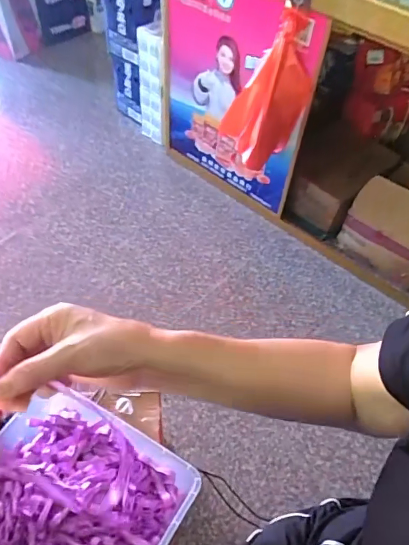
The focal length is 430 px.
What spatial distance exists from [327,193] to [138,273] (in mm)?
703

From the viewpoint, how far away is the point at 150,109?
6.015 ft

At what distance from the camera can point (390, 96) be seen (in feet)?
6.12

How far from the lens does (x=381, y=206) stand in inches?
52.19

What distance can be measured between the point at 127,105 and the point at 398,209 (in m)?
1.32

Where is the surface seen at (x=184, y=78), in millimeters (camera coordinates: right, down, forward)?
(-72, -702, 1643)

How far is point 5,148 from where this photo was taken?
1.85m

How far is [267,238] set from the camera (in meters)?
1.58

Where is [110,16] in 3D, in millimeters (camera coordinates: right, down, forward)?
(-367, -1002, 1799)

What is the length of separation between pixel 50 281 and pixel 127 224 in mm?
339

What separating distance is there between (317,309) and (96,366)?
1.15 m

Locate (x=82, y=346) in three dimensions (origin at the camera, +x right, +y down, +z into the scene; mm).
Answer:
(-90, 56, 321)

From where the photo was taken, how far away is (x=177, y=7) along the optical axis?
147.4 centimetres

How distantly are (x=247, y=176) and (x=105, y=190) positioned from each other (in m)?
0.54

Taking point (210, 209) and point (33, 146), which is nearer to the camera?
point (210, 209)

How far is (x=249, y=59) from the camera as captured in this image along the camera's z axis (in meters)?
1.41

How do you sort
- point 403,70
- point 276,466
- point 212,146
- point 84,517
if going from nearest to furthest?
point 84,517 < point 276,466 < point 212,146 < point 403,70

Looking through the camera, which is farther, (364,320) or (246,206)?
(246,206)

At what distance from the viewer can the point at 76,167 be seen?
1.78 meters

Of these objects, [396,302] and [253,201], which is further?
[253,201]

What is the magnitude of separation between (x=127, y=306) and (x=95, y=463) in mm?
712

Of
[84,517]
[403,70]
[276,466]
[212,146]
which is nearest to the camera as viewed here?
[84,517]

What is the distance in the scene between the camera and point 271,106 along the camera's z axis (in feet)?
3.94
